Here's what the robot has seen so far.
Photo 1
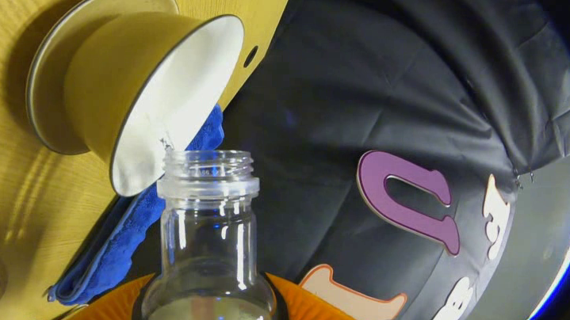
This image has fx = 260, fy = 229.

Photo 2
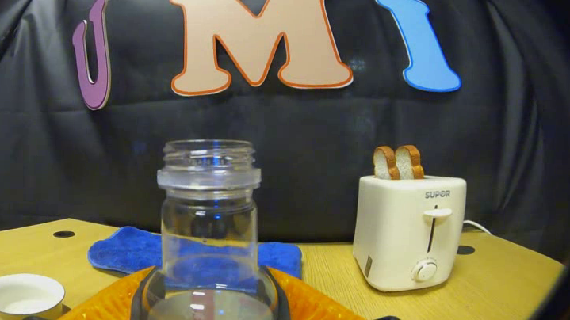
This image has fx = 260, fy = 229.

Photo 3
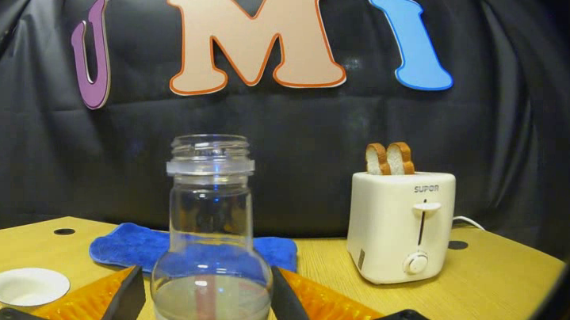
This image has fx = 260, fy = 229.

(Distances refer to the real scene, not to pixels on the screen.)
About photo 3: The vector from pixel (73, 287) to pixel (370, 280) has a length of 42 cm.
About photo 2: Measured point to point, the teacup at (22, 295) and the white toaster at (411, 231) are 44 cm apart.
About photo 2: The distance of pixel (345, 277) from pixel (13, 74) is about 124 cm.
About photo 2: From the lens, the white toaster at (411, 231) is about 28 cm away.
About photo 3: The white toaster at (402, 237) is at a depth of 29 cm.
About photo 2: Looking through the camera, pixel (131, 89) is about 49 cm away.
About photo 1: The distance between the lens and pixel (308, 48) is 72 cm.
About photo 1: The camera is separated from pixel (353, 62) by 73 cm.
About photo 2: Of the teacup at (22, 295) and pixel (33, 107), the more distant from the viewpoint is pixel (33, 107).
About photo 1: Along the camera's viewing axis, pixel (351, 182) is 57 cm out.
